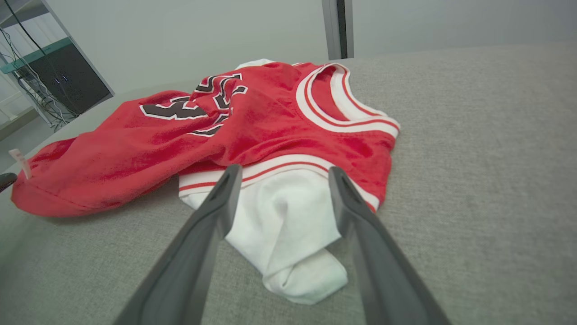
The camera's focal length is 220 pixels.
Q: Is point <74, 109> more in the foreground than point <429, 11>? Reply YES or NO.
A: NO.
Q: What's the camera depth reading for point <527, 265>? A rough figure will do.
A: ~10 cm.
Q: What distance separates point <92, 123> from the camera? A rough figure will do.
A: ~41 cm.
Q: How far away from the viewer does point <398, 188> sit? A rough figure will do.
A: ~14 cm.
Q: Point <269, 173>: less than 9 cm from camera? Reply YES or NO.
A: NO.
Q: Distance of point <185, 285> from camera < 11 cm? Reply YES or NO.
A: YES.
